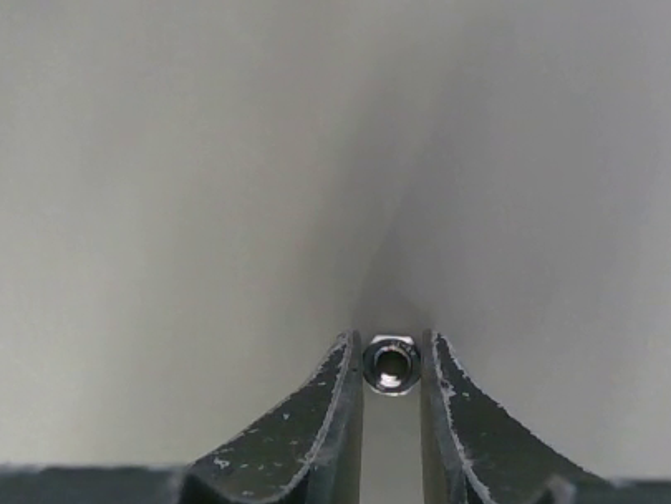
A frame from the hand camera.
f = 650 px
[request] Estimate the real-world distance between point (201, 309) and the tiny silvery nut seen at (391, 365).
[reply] 4.6 centimeters
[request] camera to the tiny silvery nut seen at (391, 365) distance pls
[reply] 15.0 centimeters
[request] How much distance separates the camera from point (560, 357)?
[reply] 14.5 centimeters
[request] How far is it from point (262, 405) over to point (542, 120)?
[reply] 9.3 centimeters
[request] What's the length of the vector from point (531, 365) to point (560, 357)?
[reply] 0.7 centimeters
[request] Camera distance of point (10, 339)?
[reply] 16.3 centimeters
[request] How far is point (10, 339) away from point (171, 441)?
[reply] 4.5 centimeters
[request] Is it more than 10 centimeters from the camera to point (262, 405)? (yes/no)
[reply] yes
